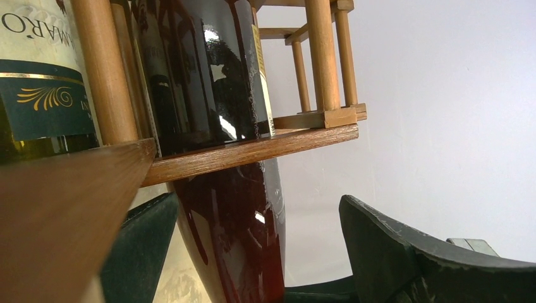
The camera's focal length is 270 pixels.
is it lined up with the bottle at [200, 42] within 1.3 inches or not
Write 1 for yes and 0 for no.
=> 0
How far in front of the end effector tip, along its axis, is the bottle at [200, 42]?
=> About 1.5 inches.
